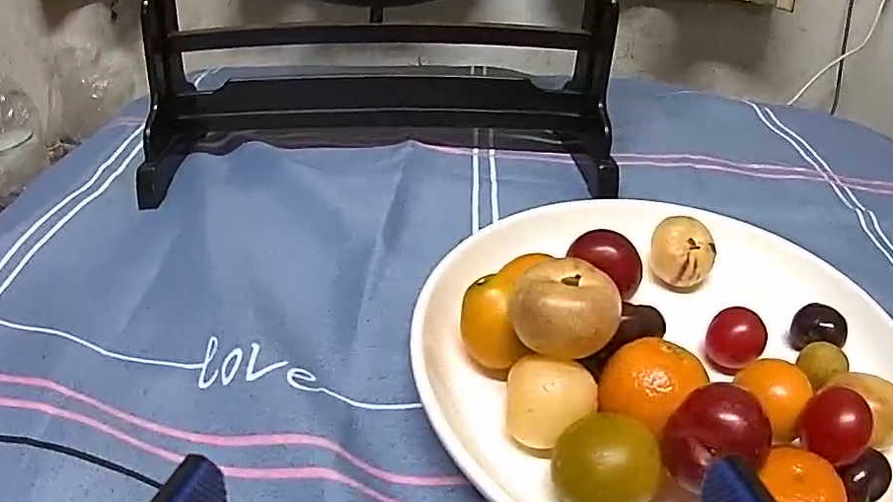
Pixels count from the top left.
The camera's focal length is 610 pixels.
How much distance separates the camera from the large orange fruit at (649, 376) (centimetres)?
around 22.1 centimetres
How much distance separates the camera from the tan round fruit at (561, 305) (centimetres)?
around 21.9 centimetres
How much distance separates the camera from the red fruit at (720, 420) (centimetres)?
around 18.1 centimetres
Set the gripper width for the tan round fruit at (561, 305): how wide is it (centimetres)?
around 4.3 centimetres
